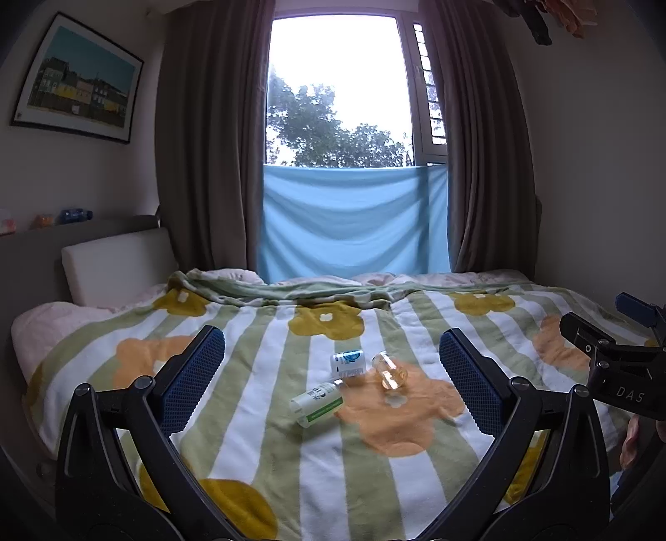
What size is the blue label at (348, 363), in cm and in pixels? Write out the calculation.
Actual span ≈ 8.0 cm
Endpoints: (330, 367), (366, 361)
Span in the image = √((366 - 330)² + (367 - 361)²) = 36 px
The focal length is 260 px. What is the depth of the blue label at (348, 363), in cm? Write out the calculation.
Distance = focal length · actual span / span in the image = 260 · 8.0 / 36 = 57.8 cm
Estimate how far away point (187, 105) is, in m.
1.05
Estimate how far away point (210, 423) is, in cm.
36.9
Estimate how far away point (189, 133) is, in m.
1.09
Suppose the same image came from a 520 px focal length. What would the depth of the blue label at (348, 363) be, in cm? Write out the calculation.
Distance = focal length · actual span / span in the image = 520 · 8.0 / 36 = 115.6 cm
